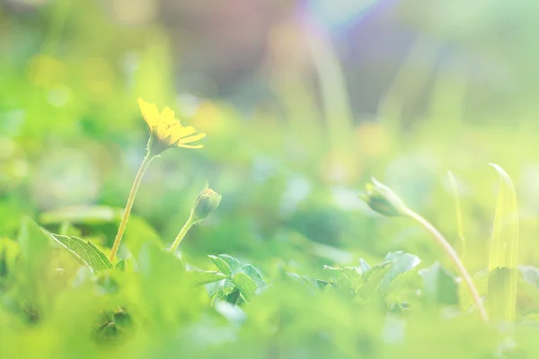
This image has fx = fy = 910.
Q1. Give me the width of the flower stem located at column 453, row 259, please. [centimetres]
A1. 0.2 centimetres

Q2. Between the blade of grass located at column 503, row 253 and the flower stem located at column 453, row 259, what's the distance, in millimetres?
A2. 18 millimetres

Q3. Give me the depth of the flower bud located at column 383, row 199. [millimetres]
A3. 284 millimetres

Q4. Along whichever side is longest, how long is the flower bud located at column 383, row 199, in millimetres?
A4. 16 millimetres

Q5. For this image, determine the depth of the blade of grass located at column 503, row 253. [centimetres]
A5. 27.2 centimetres

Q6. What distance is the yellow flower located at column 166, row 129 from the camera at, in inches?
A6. 11.0 inches

